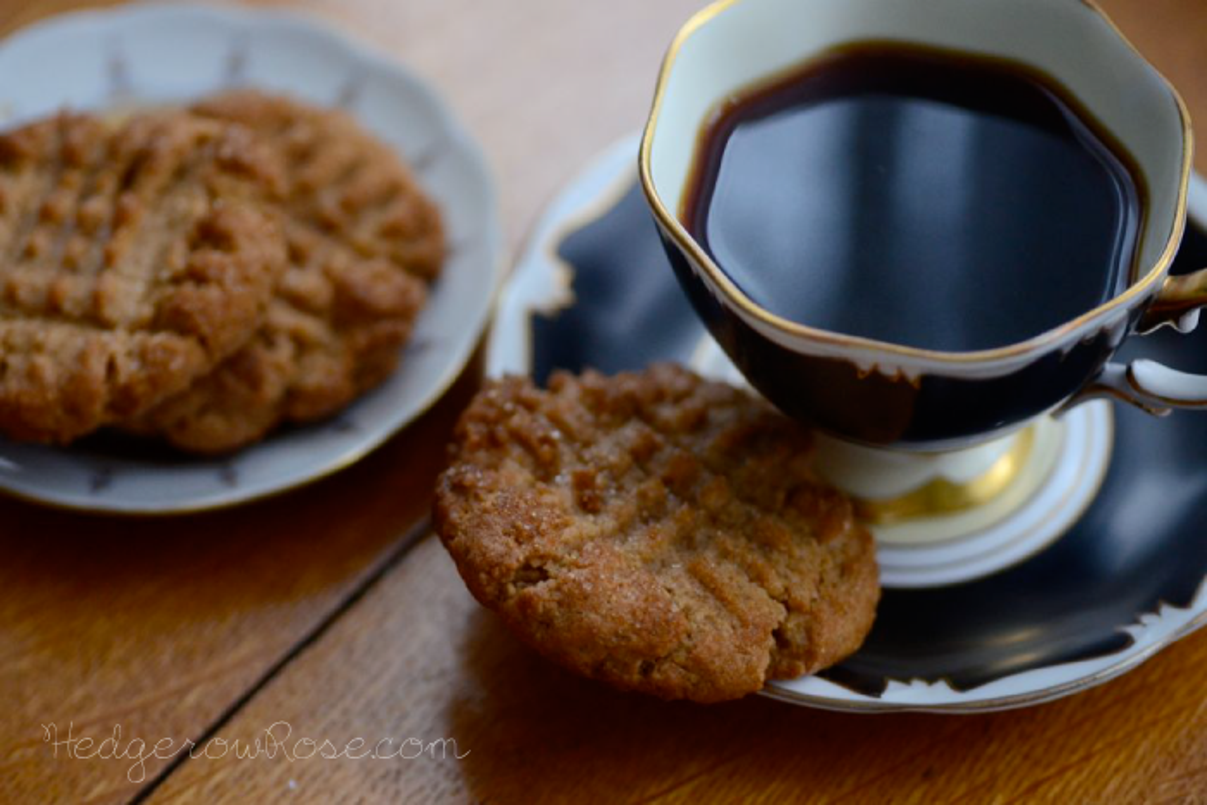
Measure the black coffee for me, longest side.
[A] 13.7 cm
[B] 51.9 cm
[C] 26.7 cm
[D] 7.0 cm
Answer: D
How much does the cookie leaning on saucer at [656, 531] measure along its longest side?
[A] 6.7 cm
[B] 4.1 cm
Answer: A
